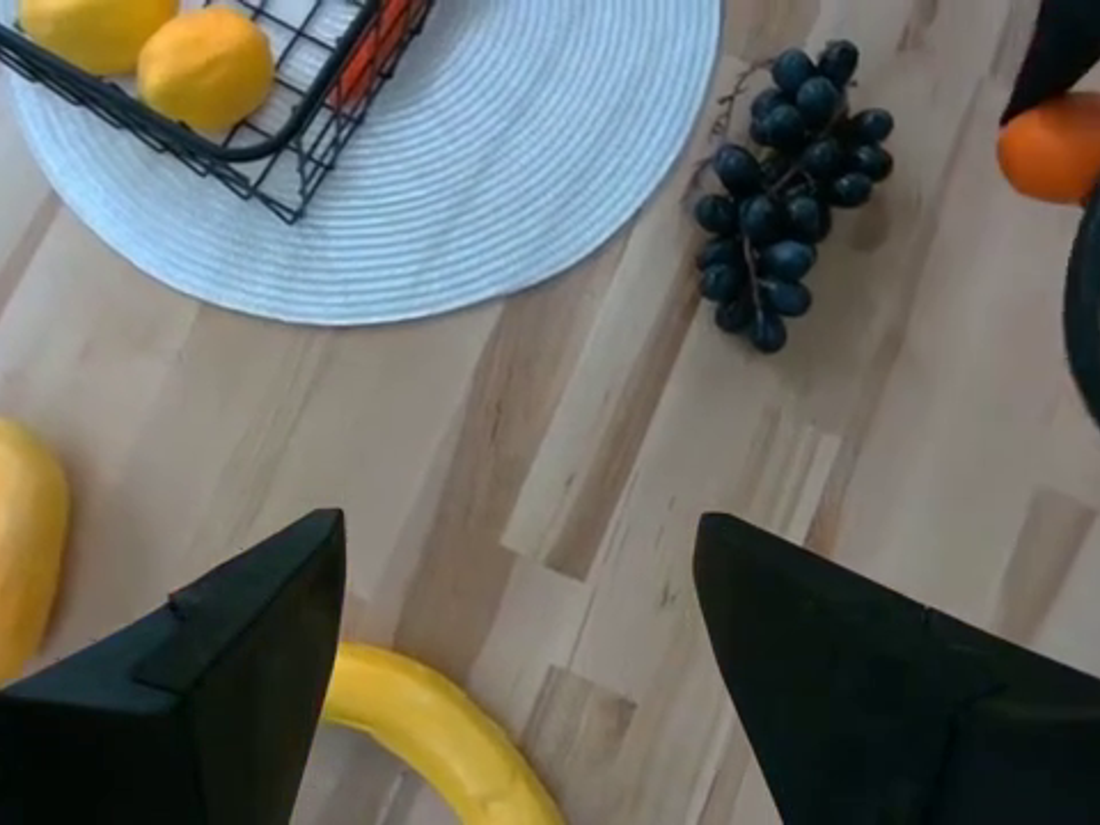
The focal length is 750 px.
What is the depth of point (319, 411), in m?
0.358
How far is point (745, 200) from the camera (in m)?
0.345
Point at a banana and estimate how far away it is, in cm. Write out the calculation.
Location: (395, 700)
Edge pixels: (421, 775), (474, 705)
Span in pixels = sqrt((474 - 421)**2 + (775 - 705)**2) = 88 px
Actual span ~ 3.5 cm
Distance = focal length * actual span / span in pixels = 750 * 3.5 / 88 = 29.8 cm
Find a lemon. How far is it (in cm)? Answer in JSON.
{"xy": [205, 67], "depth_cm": 33.7}
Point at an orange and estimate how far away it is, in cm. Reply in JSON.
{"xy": [1062, 138], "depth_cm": 26.1}
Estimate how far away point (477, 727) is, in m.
0.311
